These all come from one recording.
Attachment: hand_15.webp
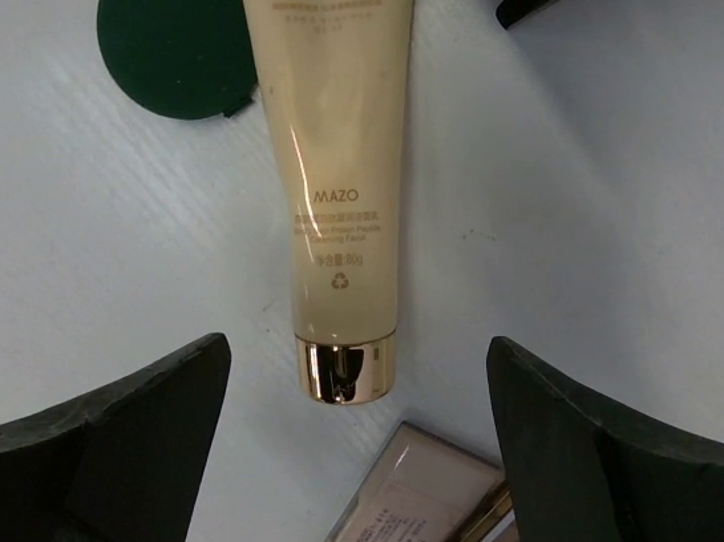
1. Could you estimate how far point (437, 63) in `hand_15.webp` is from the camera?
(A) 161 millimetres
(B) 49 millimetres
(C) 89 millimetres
(A) 161 millimetres
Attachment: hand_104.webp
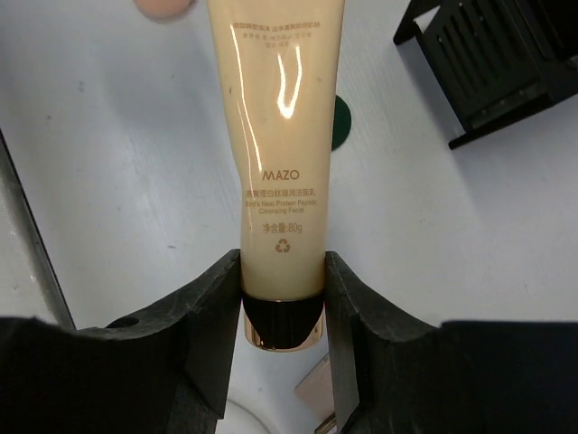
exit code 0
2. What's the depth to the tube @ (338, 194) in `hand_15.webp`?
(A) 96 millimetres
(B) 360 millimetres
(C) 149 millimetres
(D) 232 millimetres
(C) 149 millimetres
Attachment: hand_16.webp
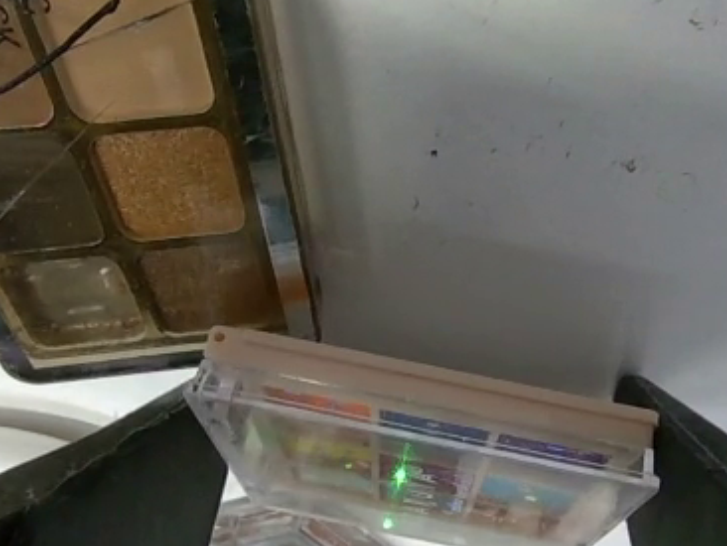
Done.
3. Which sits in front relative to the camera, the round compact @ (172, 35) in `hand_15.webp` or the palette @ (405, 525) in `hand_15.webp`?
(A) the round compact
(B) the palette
(A) the round compact
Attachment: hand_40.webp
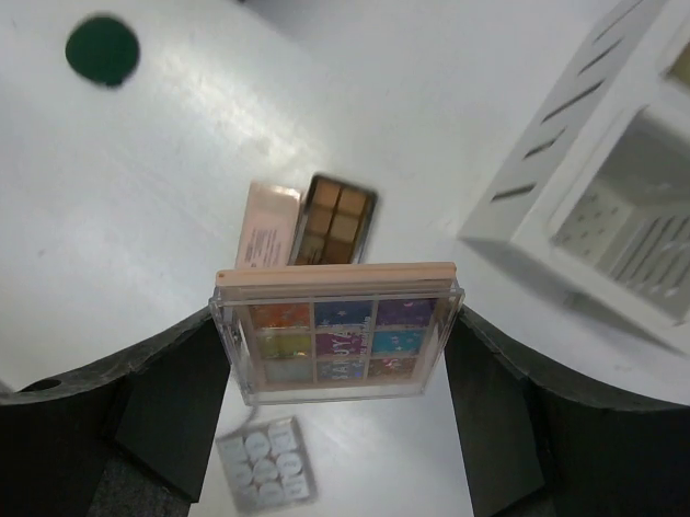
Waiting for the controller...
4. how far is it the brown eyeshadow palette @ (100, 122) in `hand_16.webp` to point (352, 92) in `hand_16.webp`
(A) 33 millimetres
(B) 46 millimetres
(A) 33 millimetres
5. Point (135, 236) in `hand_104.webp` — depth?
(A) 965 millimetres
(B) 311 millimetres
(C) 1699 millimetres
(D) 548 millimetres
(B) 311 millimetres
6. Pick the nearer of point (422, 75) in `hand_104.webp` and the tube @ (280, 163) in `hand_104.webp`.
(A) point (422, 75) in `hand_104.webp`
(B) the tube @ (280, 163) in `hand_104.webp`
(B) the tube @ (280, 163) in `hand_104.webp`
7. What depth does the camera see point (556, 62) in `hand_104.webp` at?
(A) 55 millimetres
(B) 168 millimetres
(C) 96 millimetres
(B) 168 millimetres
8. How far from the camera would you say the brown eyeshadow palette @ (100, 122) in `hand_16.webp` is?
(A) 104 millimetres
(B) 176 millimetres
(A) 104 millimetres
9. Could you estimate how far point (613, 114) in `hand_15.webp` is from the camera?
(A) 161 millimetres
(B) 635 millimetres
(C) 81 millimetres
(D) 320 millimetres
(A) 161 millimetres
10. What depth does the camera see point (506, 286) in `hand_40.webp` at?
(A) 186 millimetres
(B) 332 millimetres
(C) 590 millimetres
(B) 332 millimetres
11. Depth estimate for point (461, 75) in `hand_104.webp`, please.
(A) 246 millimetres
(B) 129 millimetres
(A) 246 millimetres
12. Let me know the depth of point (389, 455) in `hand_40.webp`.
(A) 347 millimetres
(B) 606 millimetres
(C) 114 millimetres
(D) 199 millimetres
(A) 347 millimetres
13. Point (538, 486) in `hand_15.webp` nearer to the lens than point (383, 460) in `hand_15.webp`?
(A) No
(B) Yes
(B) Yes
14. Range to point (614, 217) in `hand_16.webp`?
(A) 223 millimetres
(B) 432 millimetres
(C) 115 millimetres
(C) 115 millimetres
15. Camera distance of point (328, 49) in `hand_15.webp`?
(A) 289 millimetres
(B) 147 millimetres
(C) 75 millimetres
(B) 147 millimetres
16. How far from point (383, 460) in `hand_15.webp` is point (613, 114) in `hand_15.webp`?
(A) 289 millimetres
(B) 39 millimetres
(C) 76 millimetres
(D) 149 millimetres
(D) 149 millimetres
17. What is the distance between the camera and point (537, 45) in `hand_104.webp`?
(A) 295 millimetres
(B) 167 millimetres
(B) 167 millimetres
